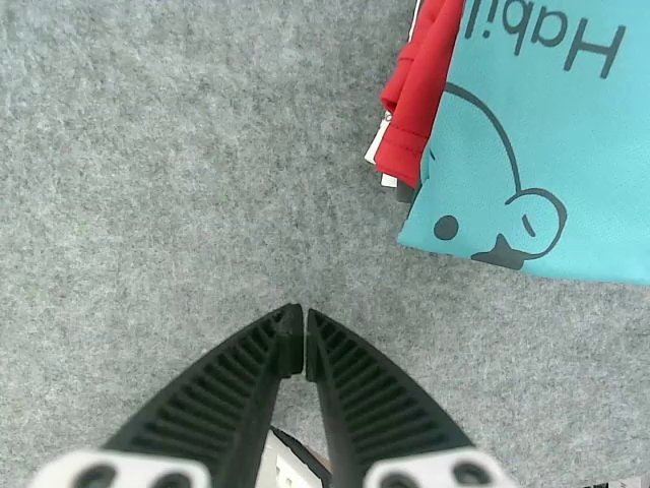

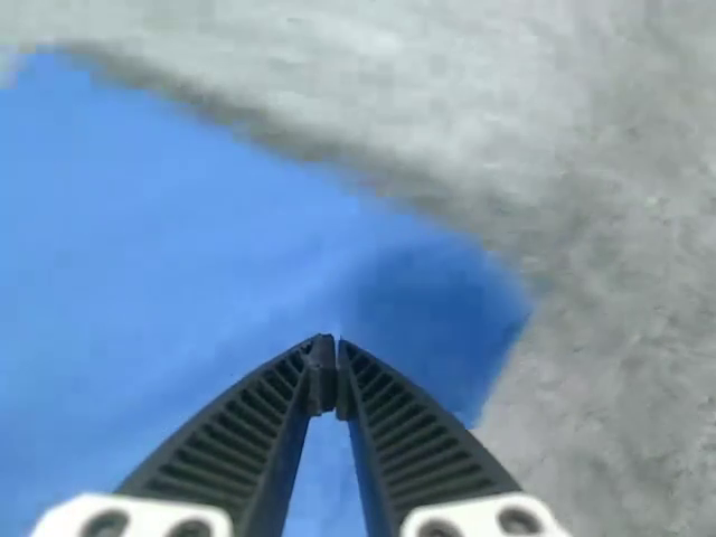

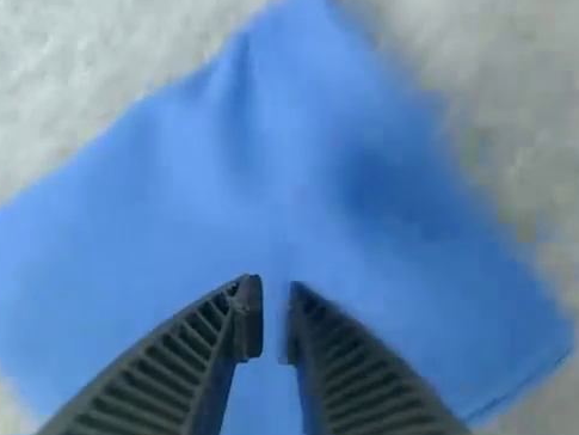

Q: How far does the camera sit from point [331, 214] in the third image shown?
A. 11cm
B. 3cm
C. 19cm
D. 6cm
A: C. 19cm
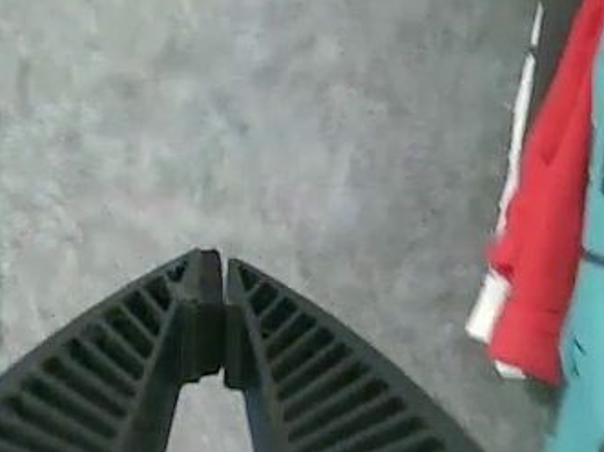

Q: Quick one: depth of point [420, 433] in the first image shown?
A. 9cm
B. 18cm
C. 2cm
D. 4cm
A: A. 9cm
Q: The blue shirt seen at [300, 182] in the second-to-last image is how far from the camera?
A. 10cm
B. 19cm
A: B. 19cm
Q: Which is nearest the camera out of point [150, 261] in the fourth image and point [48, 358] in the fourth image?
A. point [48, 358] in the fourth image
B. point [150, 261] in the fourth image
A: A. point [48, 358] in the fourth image
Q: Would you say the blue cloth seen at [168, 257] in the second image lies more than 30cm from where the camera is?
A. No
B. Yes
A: A. No
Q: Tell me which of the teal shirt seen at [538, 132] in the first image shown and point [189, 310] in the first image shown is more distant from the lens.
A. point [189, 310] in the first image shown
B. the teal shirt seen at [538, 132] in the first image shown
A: A. point [189, 310] in the first image shown
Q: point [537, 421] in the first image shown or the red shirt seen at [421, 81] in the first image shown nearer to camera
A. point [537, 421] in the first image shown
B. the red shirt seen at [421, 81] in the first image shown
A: B. the red shirt seen at [421, 81] in the first image shown
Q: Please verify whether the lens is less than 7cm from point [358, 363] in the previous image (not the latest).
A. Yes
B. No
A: B. No
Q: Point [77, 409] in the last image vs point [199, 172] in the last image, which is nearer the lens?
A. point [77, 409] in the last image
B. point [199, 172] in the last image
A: A. point [77, 409] in the last image
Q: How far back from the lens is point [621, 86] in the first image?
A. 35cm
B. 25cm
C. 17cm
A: C. 17cm
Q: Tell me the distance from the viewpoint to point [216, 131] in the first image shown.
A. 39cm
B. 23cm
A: B. 23cm
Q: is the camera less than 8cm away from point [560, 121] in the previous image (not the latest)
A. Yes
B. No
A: B. No
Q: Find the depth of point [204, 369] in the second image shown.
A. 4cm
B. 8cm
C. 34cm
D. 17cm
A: D. 17cm
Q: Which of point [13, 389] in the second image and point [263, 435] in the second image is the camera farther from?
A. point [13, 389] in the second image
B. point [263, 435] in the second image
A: A. point [13, 389] in the second image
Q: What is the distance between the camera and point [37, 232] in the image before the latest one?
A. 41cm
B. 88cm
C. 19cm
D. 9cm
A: C. 19cm
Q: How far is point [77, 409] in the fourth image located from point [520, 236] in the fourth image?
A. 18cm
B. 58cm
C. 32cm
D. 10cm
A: A. 18cm
